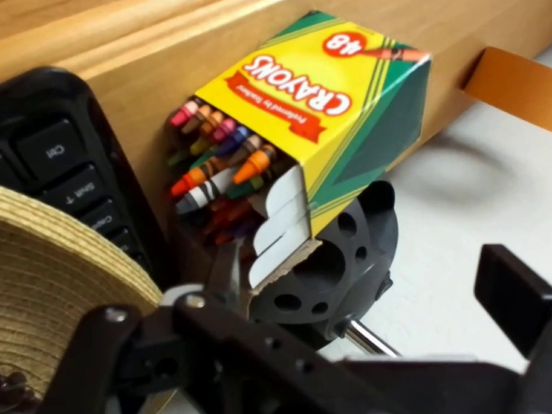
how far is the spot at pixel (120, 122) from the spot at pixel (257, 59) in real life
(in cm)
About 7.5cm
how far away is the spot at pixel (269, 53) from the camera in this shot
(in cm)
About 22.4cm
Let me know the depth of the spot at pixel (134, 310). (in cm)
About 11.0cm
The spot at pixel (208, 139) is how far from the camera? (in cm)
About 20.5cm
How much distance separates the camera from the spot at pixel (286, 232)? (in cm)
About 20.5cm
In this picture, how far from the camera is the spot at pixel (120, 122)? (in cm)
About 19.2cm
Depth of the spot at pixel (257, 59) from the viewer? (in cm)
About 22.2cm
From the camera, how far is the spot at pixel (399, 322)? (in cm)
About 38.6cm
